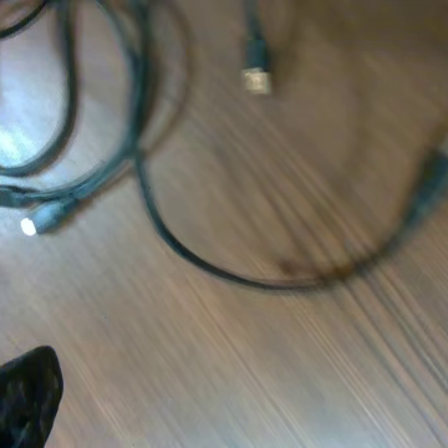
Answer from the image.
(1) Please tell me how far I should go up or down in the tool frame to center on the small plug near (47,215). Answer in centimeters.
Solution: down by 4.0 centimeters
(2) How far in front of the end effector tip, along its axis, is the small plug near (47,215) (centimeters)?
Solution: 18.4 centimeters
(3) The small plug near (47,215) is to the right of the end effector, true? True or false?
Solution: false
